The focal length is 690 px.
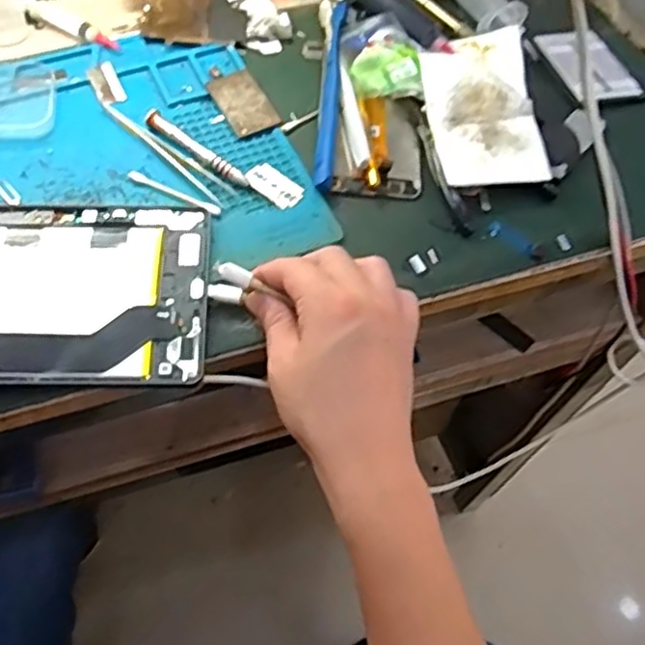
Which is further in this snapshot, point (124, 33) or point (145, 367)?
point (124, 33)

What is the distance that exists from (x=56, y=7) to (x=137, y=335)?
1.117ft

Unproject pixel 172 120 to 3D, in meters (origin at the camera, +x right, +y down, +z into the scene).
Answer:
(-0.113, -0.151, 0.495)

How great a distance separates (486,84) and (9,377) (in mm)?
369

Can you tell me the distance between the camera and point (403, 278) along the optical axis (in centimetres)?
44.5

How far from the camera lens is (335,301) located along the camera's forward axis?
14.01 inches

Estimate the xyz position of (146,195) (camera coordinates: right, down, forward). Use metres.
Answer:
(-0.121, -0.087, 0.454)

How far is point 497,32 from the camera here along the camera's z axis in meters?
0.54

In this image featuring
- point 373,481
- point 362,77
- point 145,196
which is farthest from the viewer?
point 362,77

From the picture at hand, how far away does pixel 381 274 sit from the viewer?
40.3cm

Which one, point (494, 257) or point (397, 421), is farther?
point (494, 257)

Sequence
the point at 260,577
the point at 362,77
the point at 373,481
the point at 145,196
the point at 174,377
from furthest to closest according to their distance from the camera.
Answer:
1. the point at 260,577
2. the point at 362,77
3. the point at 145,196
4. the point at 174,377
5. the point at 373,481

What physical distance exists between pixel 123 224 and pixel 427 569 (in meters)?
0.27

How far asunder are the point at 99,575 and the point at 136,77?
31.66 inches

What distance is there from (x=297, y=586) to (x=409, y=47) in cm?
78.0

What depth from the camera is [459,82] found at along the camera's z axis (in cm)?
48.8

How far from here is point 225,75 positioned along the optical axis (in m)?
0.52

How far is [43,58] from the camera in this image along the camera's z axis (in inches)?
20.26

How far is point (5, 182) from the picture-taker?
0.45 metres

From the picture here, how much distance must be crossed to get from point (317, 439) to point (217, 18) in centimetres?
37.7

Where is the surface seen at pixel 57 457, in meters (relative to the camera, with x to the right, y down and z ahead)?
(-0.197, 0.098, 0.504)

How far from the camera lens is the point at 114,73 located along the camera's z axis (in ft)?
1.67

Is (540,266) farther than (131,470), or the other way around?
(131,470)
